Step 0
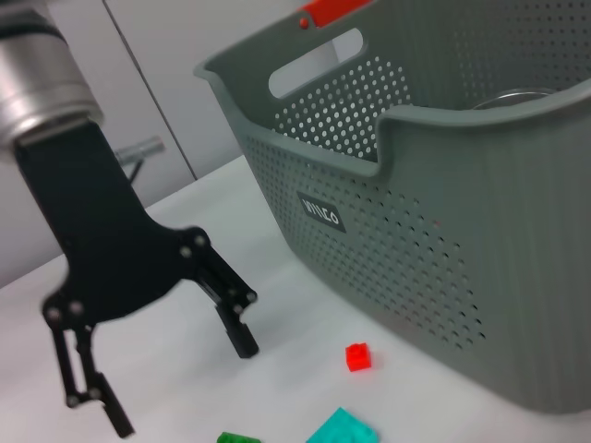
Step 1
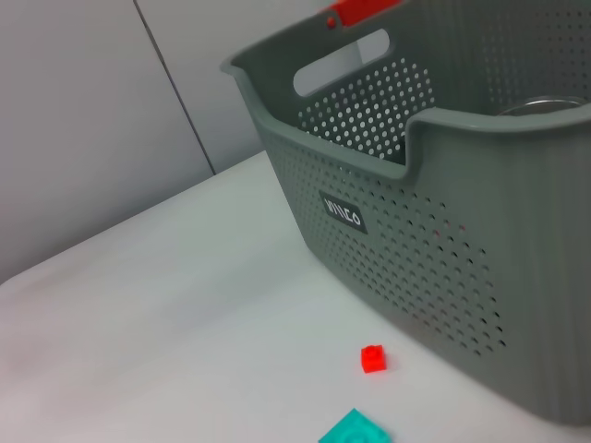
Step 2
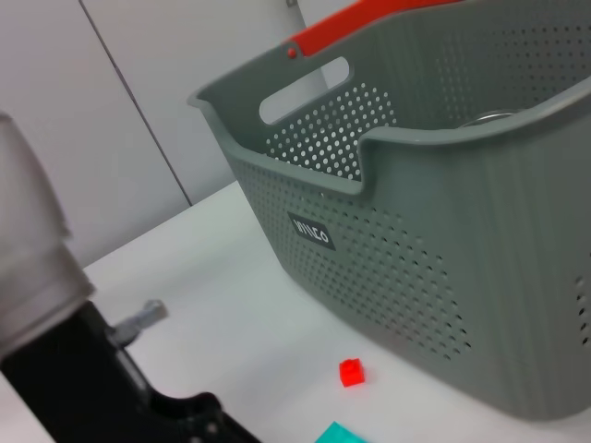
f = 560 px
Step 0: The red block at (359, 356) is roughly 0.017m across.
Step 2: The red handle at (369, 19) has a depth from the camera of 0.557m.
